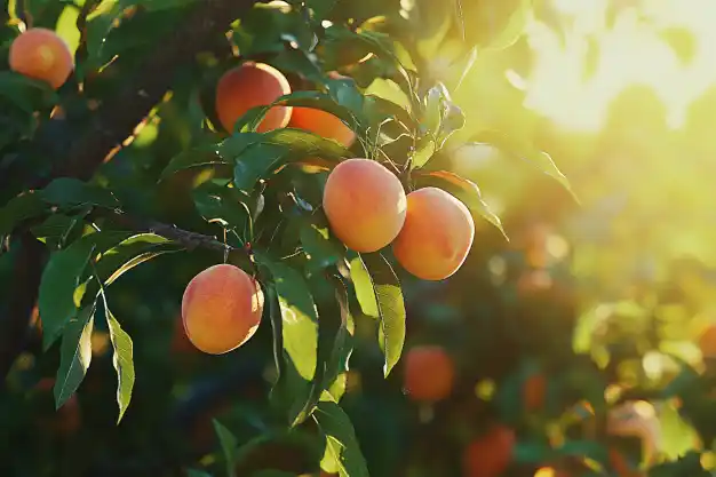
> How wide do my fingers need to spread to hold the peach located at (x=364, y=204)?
0.064 metres
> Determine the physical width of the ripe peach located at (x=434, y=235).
0.064 metres
